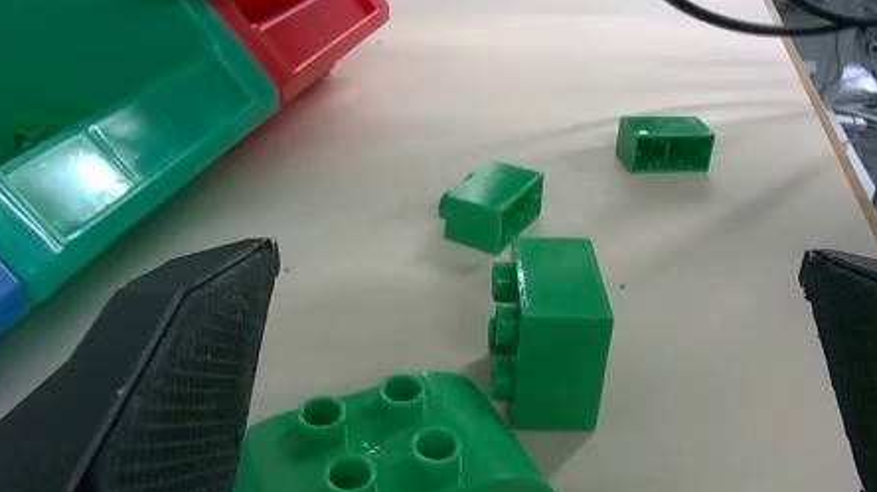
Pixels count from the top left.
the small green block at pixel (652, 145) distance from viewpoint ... 29.1 cm.
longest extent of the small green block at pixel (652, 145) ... 3.6 cm.
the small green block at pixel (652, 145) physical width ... 2.0 cm.
